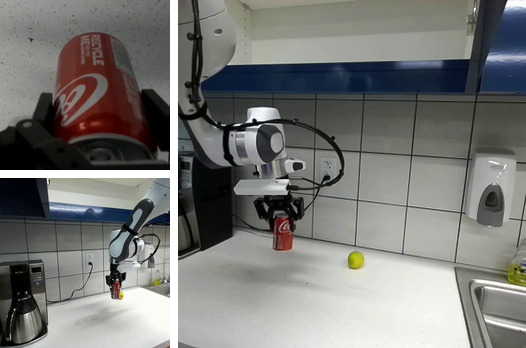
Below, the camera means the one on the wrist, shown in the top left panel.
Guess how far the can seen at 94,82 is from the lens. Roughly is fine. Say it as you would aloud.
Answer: one hundred forty-seven millimetres
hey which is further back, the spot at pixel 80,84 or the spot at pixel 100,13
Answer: the spot at pixel 100,13
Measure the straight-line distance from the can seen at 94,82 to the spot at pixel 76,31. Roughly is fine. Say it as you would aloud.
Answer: one hundred eighty-nine millimetres
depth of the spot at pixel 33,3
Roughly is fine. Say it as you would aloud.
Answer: three hundred one millimetres
